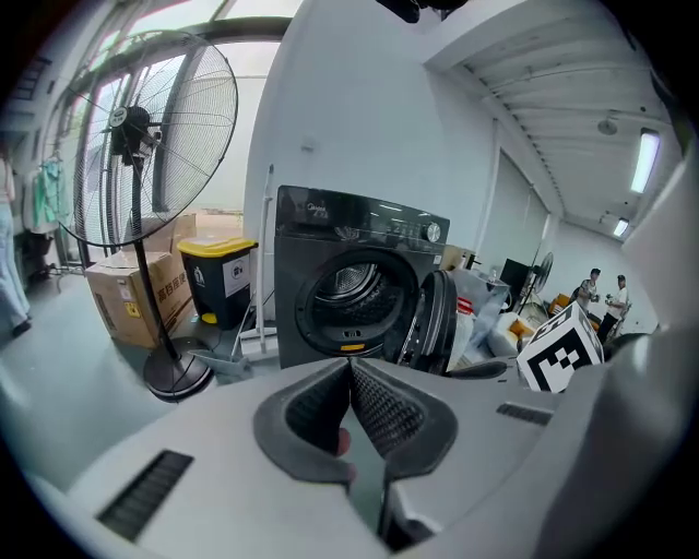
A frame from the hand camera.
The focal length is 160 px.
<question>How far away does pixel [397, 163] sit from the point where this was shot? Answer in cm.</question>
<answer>115.8 cm.</answer>
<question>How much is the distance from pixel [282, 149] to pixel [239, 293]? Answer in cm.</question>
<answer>102.8 cm.</answer>
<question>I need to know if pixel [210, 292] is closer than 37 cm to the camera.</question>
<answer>No.</answer>
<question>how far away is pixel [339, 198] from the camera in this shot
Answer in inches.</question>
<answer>16.8 in.</answer>
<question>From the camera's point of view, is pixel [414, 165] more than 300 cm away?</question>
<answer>No.</answer>
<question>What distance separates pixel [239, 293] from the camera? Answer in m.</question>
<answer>1.005 m.</answer>
